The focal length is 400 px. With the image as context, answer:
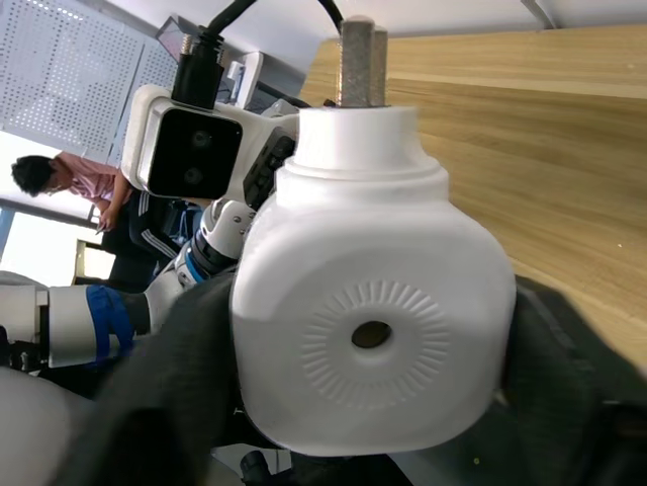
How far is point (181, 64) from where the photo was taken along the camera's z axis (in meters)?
0.17

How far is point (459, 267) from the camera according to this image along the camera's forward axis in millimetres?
73

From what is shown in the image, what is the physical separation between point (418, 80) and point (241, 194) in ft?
1.20

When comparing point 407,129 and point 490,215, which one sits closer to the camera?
point 407,129

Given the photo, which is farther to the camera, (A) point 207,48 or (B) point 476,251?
(A) point 207,48

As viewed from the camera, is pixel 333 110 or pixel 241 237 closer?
pixel 333 110

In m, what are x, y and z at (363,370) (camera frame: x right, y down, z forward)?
(0.008, 0.027, 0.082)

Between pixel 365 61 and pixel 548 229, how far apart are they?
1.004 ft

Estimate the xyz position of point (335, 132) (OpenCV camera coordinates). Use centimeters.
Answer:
(0.2, -2.0, 7.2)

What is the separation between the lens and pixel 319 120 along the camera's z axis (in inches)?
2.89

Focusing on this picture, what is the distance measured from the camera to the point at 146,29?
120.1 cm

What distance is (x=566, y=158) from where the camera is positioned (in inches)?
12.63

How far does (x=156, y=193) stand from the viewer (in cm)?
17.8

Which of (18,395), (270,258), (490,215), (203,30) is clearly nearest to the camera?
(270,258)

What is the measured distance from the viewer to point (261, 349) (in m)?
0.08

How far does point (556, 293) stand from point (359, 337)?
0.04m

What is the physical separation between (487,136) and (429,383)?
0.36 m

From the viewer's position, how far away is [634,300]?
0.27m

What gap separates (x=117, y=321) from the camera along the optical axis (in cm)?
32.4

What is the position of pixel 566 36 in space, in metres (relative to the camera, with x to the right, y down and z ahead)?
(0.213, -0.178, 0.341)

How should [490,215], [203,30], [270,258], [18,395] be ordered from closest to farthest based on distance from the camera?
[270,258] → [203,30] → [18,395] → [490,215]

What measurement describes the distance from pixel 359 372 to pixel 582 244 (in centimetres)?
29.0

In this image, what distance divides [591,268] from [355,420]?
28.2cm
